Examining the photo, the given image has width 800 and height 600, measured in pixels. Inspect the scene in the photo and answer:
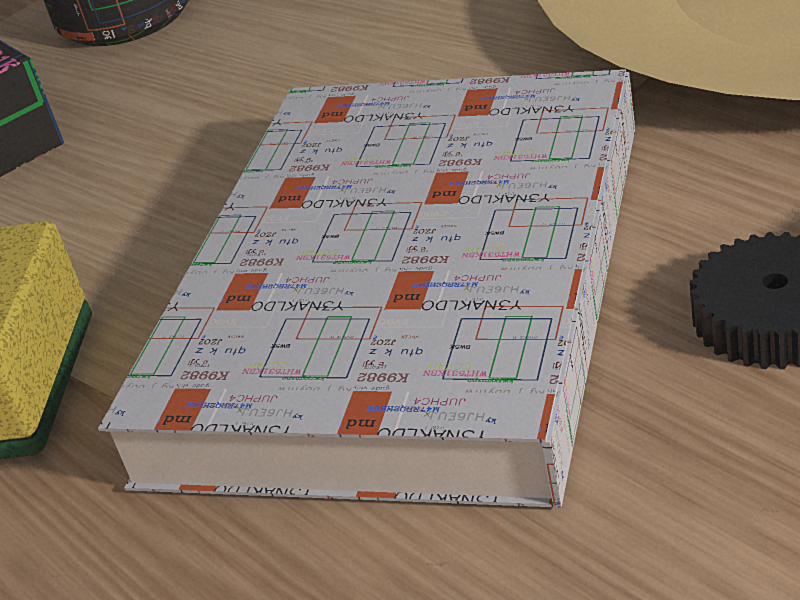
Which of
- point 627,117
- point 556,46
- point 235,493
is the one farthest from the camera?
point 556,46

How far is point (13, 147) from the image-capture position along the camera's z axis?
529 millimetres

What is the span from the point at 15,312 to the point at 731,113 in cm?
24.4

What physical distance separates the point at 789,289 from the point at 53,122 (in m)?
0.296

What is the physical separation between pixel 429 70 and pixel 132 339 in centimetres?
17.1

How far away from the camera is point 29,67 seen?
0.521 m

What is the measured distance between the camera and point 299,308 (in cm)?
38.7

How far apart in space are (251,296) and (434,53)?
184 mm

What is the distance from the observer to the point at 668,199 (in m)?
0.438

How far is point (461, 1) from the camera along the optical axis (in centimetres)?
57.5

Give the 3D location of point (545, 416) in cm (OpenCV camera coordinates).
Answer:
(3.5, 2.8, 33.3)

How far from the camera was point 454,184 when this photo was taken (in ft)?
1.385

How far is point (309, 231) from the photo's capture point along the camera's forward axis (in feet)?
1.369

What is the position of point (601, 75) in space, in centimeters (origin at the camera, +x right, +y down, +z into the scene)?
(6.6, -7.4, 45.7)

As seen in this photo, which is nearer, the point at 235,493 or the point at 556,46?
the point at 235,493

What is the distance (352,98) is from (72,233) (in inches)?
4.32

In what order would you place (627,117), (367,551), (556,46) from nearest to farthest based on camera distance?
(367,551), (627,117), (556,46)

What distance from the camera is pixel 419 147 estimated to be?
44.3 cm

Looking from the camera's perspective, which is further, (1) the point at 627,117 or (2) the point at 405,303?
(1) the point at 627,117

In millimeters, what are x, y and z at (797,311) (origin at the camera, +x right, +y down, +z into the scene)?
(105, 3, 365)

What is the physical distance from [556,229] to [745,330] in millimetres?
62

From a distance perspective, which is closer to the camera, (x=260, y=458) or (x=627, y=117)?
(x=260, y=458)

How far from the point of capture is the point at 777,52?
19.06 inches
